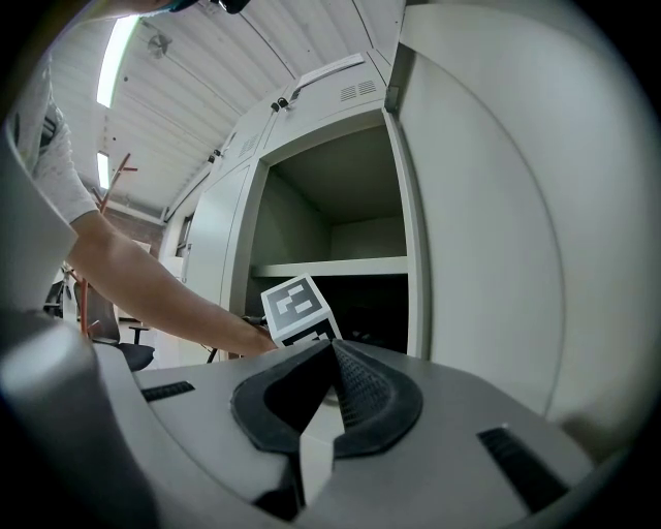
**Question:** The surface at (x=429, y=293) and the surface at (x=250, y=168): which one is nearer to the camera?
**Answer:** The surface at (x=429, y=293).

**Question:** How much is the distance from the surface at (x=369, y=349) to the surface at (x=336, y=249)?
**Answer:** Approx. 52.0 cm.

**Question:** How far does the camera sit from the surface at (x=199, y=223)?
**Answer:** Approx. 33.6 cm.

**Question:** How far away from the viewer does the surface at (x=336, y=249) sit?
**Answer:** Approx. 60.0 cm.

**Question:** At what distance from the camera does the surface at (x=369, y=349) appear?
**Answer:** Approx. 9.1 cm.

**Question:** Tell me which of the surface at (x=337, y=175) and the surface at (x=455, y=223) sits nearer to the lens.
**Answer:** The surface at (x=455, y=223).

